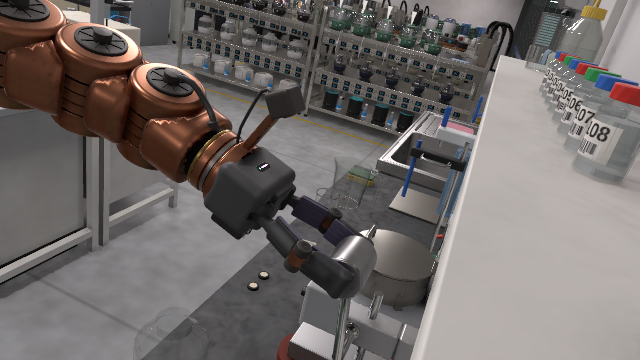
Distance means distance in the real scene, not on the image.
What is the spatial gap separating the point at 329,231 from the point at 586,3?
92.26 inches

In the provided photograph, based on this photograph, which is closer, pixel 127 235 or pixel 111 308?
pixel 111 308

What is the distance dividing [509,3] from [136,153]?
1601.6 cm

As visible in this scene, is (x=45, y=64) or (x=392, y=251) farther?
(x=392, y=251)

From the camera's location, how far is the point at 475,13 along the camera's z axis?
14.565m

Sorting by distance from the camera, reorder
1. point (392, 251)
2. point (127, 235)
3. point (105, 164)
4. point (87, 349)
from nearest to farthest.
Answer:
point (392, 251) < point (87, 349) < point (105, 164) < point (127, 235)

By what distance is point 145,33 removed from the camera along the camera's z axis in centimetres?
721.1

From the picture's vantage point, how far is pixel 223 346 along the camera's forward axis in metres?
0.839

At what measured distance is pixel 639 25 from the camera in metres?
1.197

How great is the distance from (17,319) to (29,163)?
0.653 metres

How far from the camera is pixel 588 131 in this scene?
1.198 ft

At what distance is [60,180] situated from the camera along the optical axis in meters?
2.099

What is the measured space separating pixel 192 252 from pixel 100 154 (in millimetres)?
720

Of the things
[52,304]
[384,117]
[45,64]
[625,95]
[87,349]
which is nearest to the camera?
[625,95]

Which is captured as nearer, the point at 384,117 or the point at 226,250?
the point at 226,250

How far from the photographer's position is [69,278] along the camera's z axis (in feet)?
7.013

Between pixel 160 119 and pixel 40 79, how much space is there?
103 mm

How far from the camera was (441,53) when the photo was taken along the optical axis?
5.096 m

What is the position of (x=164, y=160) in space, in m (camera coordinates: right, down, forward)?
(-0.137, -0.017, 0.394)

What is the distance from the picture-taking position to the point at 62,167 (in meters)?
2.085

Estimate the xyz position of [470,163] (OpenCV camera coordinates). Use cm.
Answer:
(11.3, -1.2, 33.7)

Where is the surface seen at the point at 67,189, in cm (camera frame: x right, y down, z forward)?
(-121.6, 4.6, 215.5)

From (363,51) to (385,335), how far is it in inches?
188.64
